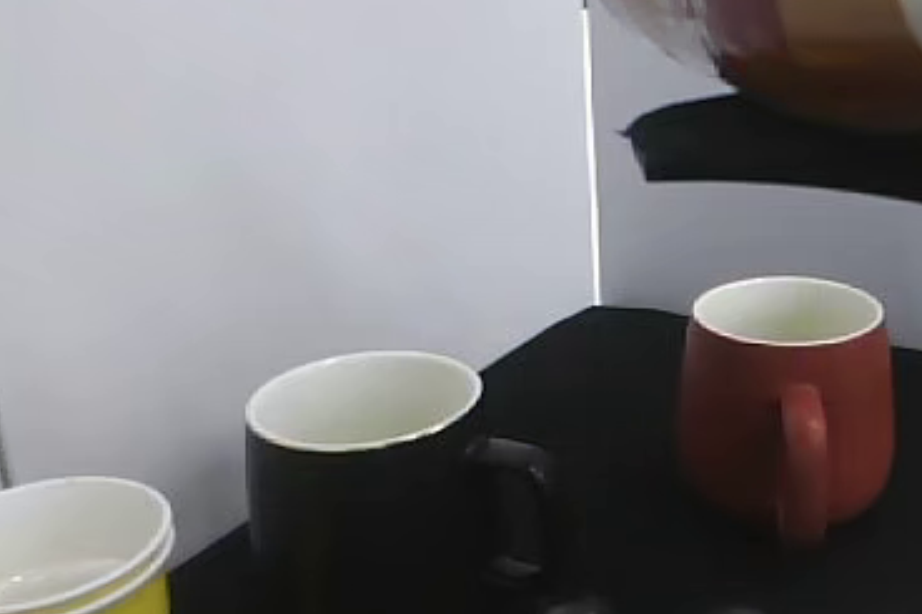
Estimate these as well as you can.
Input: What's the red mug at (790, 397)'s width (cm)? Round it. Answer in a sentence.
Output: To grasp the red mug at (790, 397), the gripper must open about 9 centimeters.
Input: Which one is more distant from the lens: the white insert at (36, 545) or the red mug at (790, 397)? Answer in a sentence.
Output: Ranking the white insert at (36, 545) and the red mug at (790, 397) by depth, the farther comes out as the red mug.
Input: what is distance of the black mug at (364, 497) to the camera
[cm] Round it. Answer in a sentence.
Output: Relative to the camera, the black mug at (364, 497) sits at a depth of 39 centimeters.
